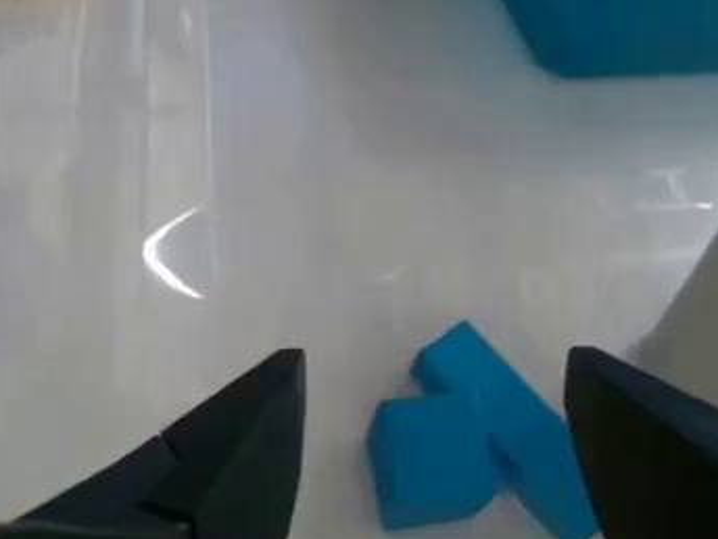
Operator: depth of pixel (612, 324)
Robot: Roughly 0.250 meters
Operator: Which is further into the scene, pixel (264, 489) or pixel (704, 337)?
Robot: Pixel (704, 337)
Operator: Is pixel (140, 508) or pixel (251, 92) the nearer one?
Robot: Pixel (140, 508)
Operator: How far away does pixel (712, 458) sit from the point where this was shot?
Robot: Roughly 0.069 meters
